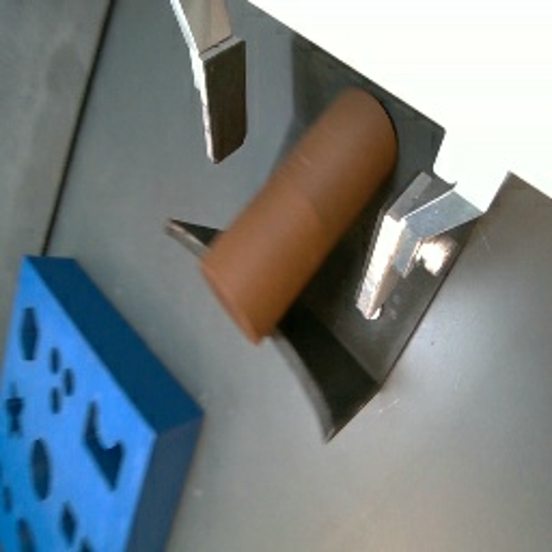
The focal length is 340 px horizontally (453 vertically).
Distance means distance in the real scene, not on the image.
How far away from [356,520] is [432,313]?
105 millimetres

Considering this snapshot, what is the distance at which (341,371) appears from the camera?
0.174m

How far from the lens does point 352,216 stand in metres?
0.163

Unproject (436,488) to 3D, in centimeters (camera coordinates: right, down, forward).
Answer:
(9.0, 8.5, 18.0)

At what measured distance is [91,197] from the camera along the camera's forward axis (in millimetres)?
365

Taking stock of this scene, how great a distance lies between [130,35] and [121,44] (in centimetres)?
1.4

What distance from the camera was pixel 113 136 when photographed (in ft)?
1.132

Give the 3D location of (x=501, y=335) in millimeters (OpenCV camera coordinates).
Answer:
(115, 21, 166)

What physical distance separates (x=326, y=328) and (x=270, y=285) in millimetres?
76

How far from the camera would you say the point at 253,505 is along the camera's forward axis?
0.245 metres

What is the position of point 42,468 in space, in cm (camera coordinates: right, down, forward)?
(-22.7, 14.3, 33.3)

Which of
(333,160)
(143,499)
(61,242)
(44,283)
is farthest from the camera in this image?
(61,242)

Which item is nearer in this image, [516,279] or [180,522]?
[516,279]

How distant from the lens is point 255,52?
0.249 m

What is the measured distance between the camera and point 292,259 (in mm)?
145

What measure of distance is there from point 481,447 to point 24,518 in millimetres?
417

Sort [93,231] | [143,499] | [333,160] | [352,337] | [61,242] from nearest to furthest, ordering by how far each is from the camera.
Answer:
[333,160] < [352,337] < [143,499] < [93,231] < [61,242]

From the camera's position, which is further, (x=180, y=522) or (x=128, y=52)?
(x=128, y=52)

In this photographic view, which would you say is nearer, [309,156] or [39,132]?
[309,156]

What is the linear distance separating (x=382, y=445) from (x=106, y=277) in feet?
0.949

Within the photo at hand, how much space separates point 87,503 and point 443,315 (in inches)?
11.26

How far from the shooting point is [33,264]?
0.336 meters

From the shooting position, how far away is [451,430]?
6.95 inches
